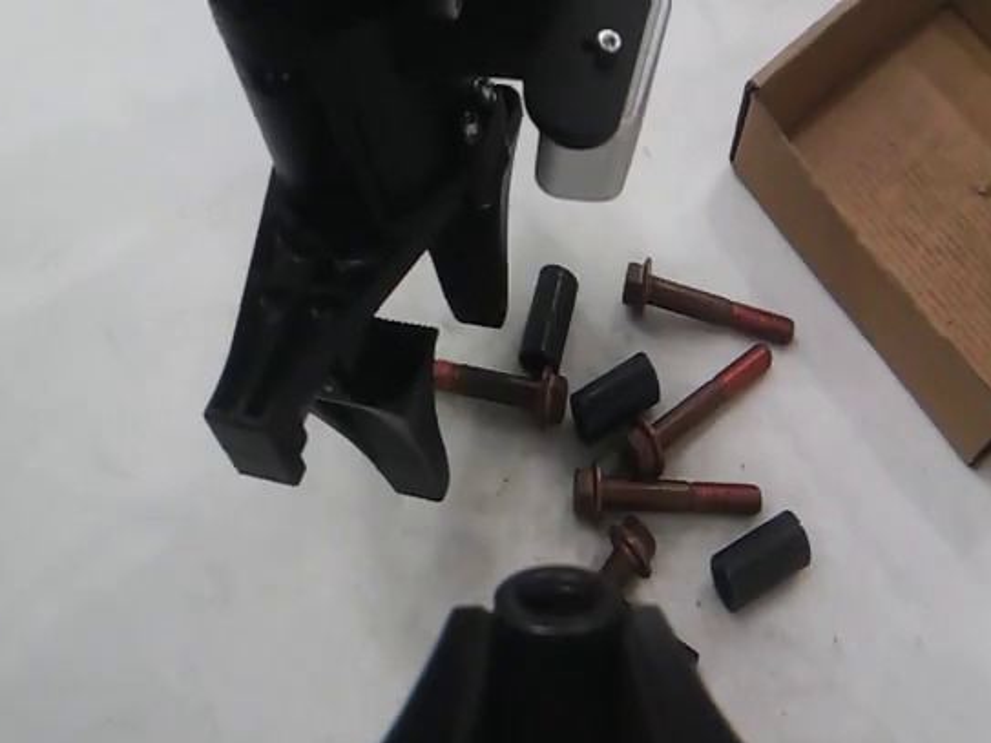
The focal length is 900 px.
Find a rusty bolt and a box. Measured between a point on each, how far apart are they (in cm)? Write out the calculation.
Rusty bolt: at (601, 493), depth ≈ 29.4 cm
Box: at (938, 150), depth ≈ 36.7 cm
Difference across the image ≈ 19.1 cm
Depth difference = 36.7 − 29.4 = 7.3 cm
Distance = √(difference across the image² + depth difference²) = √(19.1² + 7.3²) = 20.4 cm
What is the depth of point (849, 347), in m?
0.33
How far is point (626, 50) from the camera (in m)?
0.18
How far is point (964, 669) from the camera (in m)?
0.28
